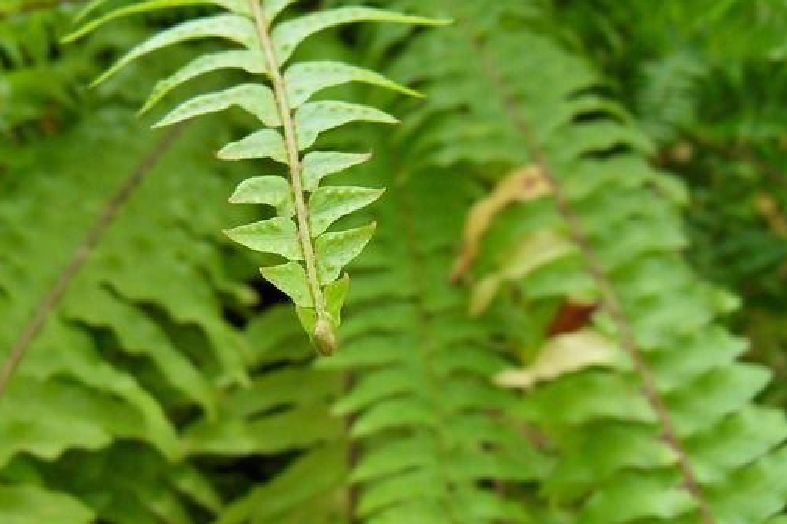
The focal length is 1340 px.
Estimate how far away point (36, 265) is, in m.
0.34
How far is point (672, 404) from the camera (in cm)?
31.1
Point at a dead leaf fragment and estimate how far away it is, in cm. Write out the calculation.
Pixel: (563, 359)
Edges: (494, 381), (613, 342)
Size in the image = sqrt((613 - 494)^2 + (381 - 342)^2) = 125 px
Actual size ≈ 3.0 cm
Depth = focal length * actual size / size in the image = 1340 * 3.0 / 125 = 32.2 cm
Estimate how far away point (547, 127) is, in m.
0.37
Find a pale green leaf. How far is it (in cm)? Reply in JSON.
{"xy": [167, 3], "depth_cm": 27.1}
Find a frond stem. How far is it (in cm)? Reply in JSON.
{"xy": [437, 407], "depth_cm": 33.4}
